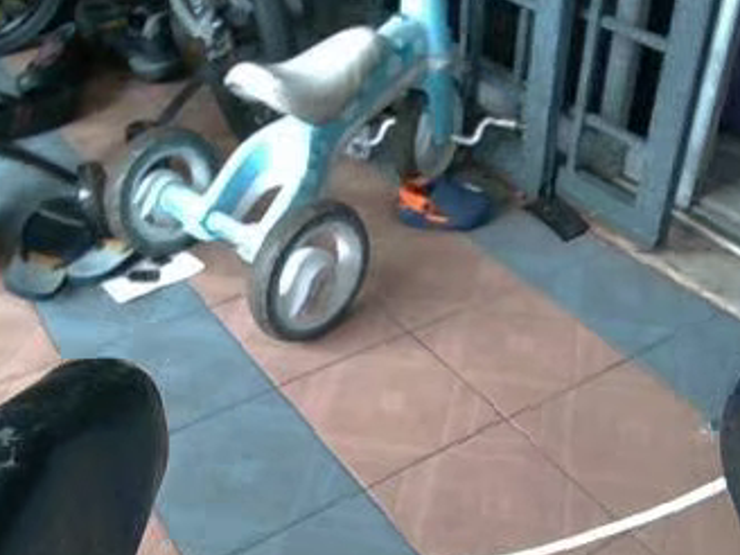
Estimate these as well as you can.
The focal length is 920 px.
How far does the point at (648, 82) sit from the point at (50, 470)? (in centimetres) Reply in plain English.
From the point at (50, 470) to the point at (648, 82) it is 136.6 centimetres.
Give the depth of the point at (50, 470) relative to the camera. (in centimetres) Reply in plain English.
The range from the camera to the point at (50, 470) is 7.2 centimetres.
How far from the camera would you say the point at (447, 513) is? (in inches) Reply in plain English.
The distance between the lens and the point at (447, 513) is 37.2 inches.
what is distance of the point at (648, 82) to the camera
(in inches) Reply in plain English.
The camera sees the point at (648, 82) at a depth of 52.6 inches.
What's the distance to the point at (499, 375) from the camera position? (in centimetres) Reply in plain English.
From the lens, the point at (499, 375) is about 111.6 centimetres away.
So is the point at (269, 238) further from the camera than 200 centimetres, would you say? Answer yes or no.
no
